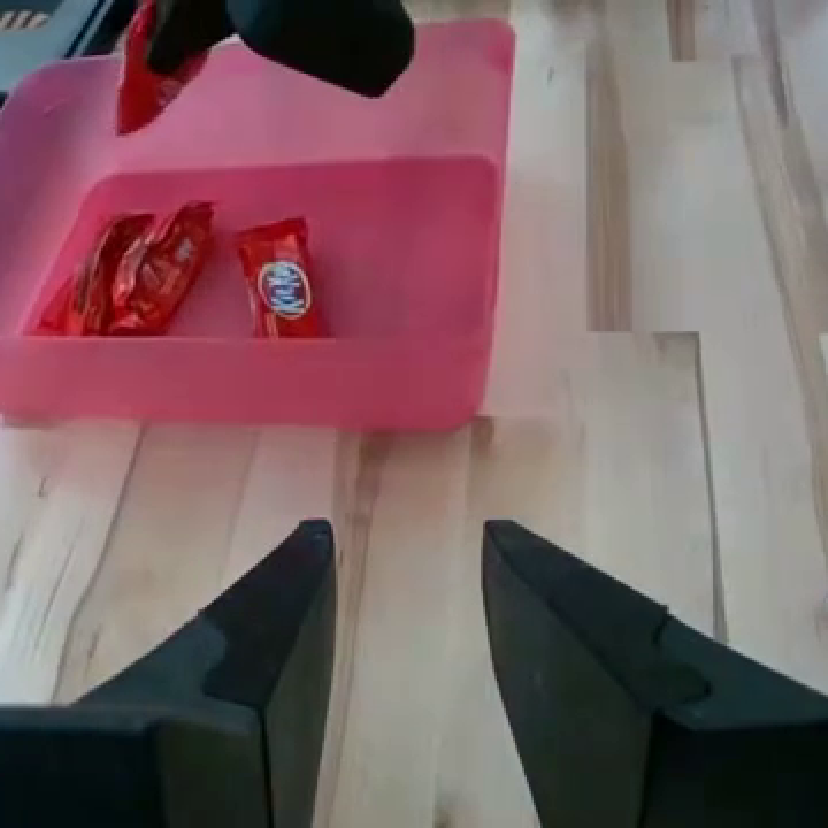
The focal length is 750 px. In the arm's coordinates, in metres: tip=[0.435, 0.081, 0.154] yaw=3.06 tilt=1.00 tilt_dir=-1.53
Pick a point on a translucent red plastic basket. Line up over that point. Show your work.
Translucent red plastic basket: at (272, 146)
Where the gripper would land: (476, 771)
Gap right in the image ~ -0.073 m
Gap up in the image ~ 0.307 m
Image right, in the arm's axes = (cos(yaw), sin(yaw)) = (cos(3.06), sin(3.06)) = (-0.997, 0.082)
Image up, in the arm's axes = (-sin(yaw), cos(yaw)) = (-0.082, -0.997)
Move = gap right * image right + gap up * image up = -0.073 * (-0.997, 0.082) + 0.307 * (-0.082, -0.997) = (0.048, -0.312) m
Target = tip + move = (0.435, 0.081) + (0.048, -0.312) = (0.483, -0.231) m
Distance to move = sqrt(0.048**2 + (-0.312)**2) = 0.316 m
Already lined up (within 0.02 m)? 0.316 >= 0.02, so no
